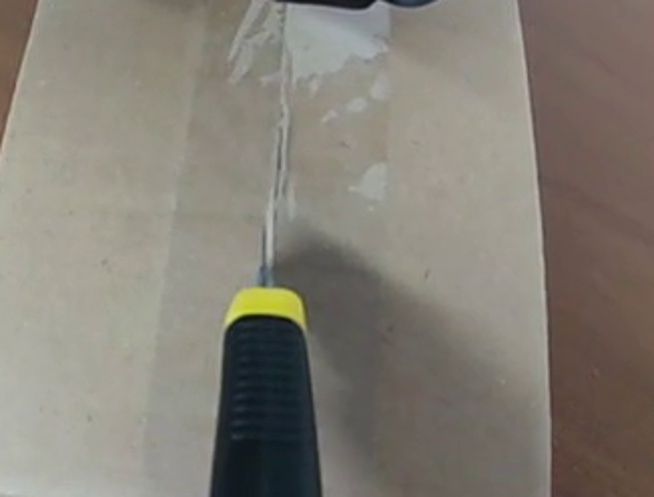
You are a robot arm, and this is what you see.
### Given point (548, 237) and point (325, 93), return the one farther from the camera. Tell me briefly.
Point (548, 237) is further away.

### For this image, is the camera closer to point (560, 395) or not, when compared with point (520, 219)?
No.

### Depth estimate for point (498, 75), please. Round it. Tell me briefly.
Looks like 0.20 meters.

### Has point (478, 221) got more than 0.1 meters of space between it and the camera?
Yes.

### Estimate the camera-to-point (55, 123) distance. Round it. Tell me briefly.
0.18 meters.

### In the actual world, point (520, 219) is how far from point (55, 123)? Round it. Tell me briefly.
The distance is about 0.10 meters.

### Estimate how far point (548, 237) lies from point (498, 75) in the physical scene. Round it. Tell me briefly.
roughly 0.20 meters

